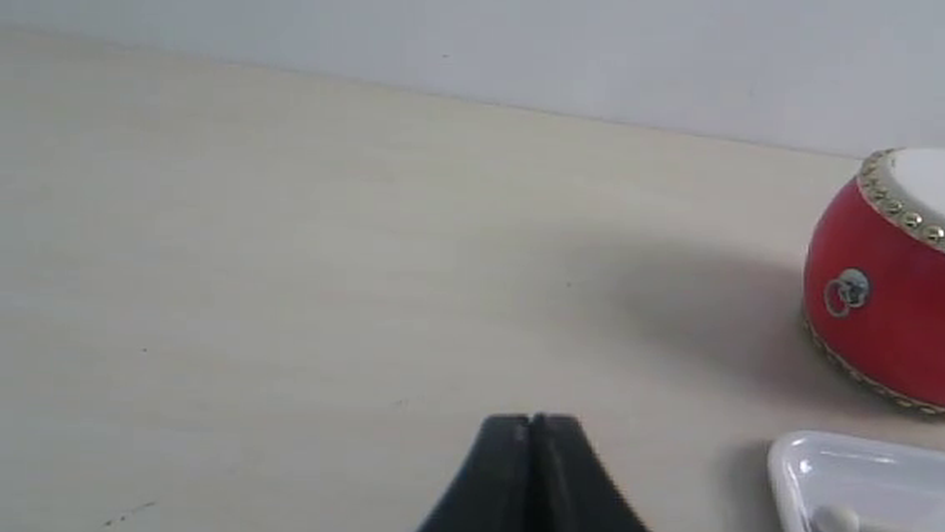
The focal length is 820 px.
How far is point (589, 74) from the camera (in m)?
0.70
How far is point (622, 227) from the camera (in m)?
0.56
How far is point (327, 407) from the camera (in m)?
0.37
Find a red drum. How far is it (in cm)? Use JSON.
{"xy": [935, 272], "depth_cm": 40.3}
